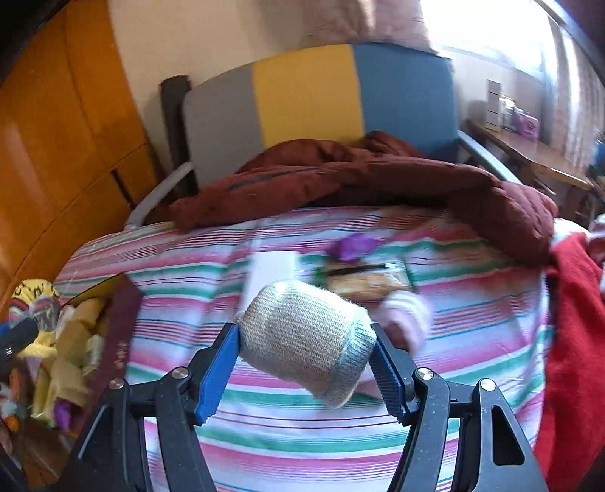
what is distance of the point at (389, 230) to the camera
~31.6cm
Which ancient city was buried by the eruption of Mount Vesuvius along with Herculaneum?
Pompeii was buried along with Herculaneum in AD 79.
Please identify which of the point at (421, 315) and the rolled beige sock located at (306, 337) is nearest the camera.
the rolled beige sock located at (306, 337)
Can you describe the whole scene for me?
A two-fingered gripper with blue pads is in front of a chair or bed covered in a striped cloth, with a pale knitted bundle between its fingers. A dark red padded garment or blanket lies across the back, and an open box of assorted items is on the left. Behind it are a panel with grey, yellow and blue sections, and a wooden table by a bright window.
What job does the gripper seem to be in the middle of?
Picking up and sorting rolled socks
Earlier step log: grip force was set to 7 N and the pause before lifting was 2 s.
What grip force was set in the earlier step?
7 N
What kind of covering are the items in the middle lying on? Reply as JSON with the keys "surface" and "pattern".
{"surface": "cloth", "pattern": "multicoloured stripes"}
